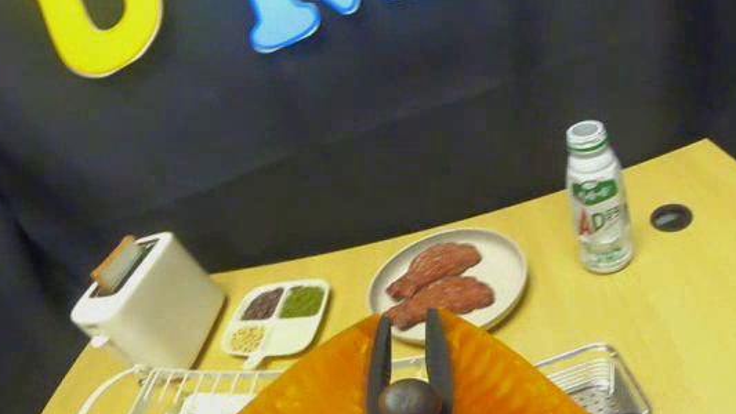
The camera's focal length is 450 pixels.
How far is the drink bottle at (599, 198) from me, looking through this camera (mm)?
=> That's 378 millimeters.
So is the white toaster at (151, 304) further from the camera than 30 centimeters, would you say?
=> yes
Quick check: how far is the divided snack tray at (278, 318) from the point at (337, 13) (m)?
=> Straight line: 0.482 meters.
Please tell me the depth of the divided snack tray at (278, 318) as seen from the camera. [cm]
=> Roughly 59.4 centimeters.
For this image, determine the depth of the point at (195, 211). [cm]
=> 76.9 centimeters or so.
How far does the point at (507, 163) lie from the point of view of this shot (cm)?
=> About 63.6 centimeters from the camera.
